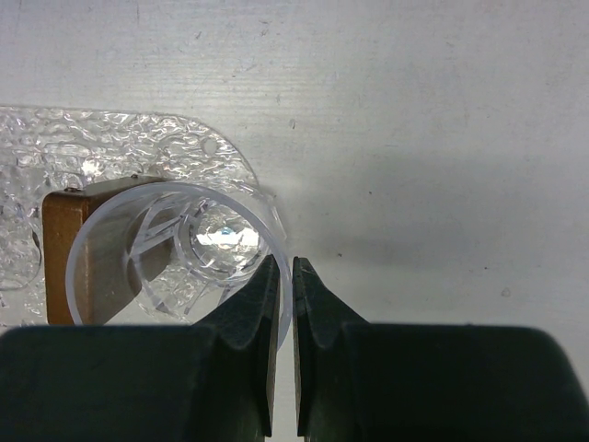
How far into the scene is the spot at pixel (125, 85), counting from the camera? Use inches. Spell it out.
eight inches
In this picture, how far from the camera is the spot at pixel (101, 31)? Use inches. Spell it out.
eight inches
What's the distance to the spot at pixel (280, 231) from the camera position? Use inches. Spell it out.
nine inches
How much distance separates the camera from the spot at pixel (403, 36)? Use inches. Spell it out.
eight inches
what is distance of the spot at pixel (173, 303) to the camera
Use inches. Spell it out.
nine inches
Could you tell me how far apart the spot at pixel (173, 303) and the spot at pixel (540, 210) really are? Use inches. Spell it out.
nine inches
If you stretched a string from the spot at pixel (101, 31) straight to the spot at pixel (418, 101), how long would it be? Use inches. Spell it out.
seven inches
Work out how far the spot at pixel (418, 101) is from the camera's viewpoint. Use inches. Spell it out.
eight inches
